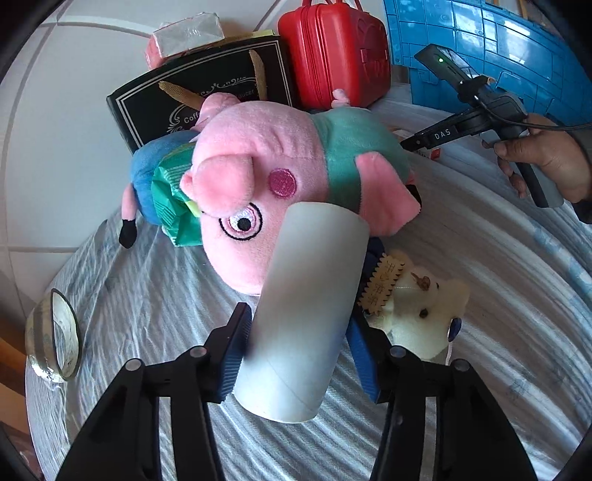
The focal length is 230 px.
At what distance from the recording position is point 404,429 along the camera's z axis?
4.2 cm

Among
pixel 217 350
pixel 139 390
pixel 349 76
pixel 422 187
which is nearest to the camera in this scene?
pixel 139 390

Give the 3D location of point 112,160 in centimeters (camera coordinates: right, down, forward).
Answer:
(-32.2, -15.8, 28.0)

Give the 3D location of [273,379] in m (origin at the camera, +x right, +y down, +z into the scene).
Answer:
(-0.009, 0.053, 0.083)

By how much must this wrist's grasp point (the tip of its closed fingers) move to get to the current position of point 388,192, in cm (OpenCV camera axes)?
(5.9, -7.1, 0.1)

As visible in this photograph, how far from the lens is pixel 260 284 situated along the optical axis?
5.62 inches

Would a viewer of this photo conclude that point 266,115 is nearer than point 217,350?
No

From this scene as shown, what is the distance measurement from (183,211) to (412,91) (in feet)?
1.756

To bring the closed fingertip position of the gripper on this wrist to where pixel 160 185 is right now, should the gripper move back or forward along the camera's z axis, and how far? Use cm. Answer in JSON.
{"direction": "forward", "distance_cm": 2.7}

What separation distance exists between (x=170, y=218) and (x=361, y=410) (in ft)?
0.611

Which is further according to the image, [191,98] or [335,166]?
[191,98]

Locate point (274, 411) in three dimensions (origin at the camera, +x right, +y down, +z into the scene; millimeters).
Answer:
(-9, 68, 78)

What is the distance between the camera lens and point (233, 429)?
0.350ft

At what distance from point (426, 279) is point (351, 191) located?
7.0 cm

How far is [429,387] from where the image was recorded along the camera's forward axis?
0.060 meters

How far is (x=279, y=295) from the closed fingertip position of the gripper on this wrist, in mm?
39

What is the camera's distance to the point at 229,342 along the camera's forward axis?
82mm

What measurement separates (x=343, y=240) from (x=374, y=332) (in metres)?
0.043

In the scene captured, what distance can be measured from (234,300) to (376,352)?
12.0 cm

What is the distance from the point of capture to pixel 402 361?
0.229 feet

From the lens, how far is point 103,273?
22.0 centimetres

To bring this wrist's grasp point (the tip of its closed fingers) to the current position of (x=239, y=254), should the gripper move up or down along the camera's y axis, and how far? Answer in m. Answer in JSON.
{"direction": "up", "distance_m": 0.033}

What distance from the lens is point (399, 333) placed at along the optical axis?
0.103 m

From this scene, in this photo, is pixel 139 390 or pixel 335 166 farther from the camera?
pixel 335 166

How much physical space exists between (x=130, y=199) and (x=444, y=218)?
0.313m

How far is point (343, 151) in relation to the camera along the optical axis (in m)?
0.133

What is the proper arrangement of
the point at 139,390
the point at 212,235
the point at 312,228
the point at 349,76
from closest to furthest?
the point at 139,390 → the point at 312,228 → the point at 212,235 → the point at 349,76
